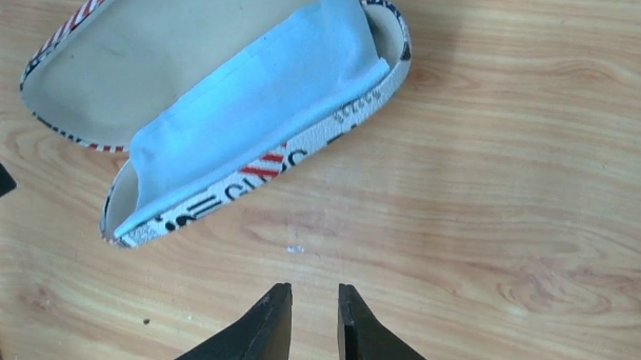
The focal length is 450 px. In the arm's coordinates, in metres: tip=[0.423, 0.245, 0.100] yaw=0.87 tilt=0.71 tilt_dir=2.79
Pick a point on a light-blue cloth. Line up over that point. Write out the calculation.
Light-blue cloth: pixel (312, 64)
Going straight down, the gripper lands at: (363, 246)
Gap right in the image ≈ -0.016 m
Gap up in the image ≈ 0.079 m
Image right, in the arm's axes = (cos(yaw), sin(yaw)) = (cos(0.87), sin(0.87)) = (0.645, 0.764)
Image up, in the arm's axes = (-sin(yaw), cos(yaw)) = (-0.764, 0.645)
Move = gap right · image right + gap up · image up = -0.016 · (0.645, 0.764) + 0.079 · (-0.764, 0.645) = (-0.071, 0.039) m
Goal = tip + move = (0.423, 0.245) + (-0.071, 0.039) = (0.352, 0.284) m
Length of the move = √((-0.071)² + 0.039²) = 0.081 m
Lined up before the move (within 0.02 m)? 0.081 ≥ 0.02, so no
